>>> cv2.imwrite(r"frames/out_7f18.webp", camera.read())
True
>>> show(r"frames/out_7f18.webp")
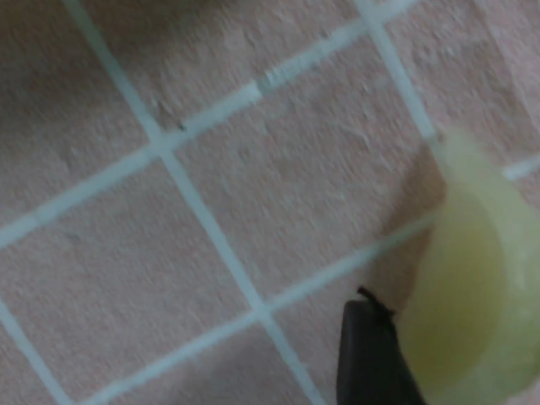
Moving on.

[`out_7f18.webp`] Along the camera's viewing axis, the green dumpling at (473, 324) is 123 mm out.
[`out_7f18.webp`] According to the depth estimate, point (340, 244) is 130 mm from the camera.
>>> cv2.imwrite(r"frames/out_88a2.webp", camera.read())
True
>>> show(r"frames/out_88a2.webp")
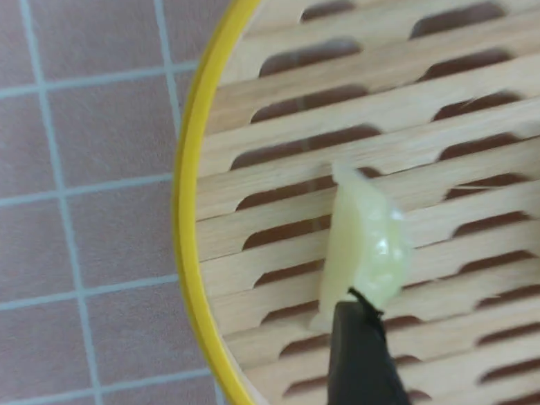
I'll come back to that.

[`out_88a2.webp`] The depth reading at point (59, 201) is 222 mm.
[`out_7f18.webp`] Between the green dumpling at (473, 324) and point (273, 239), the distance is 42 mm.
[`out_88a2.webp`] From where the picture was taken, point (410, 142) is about 210 mm away.
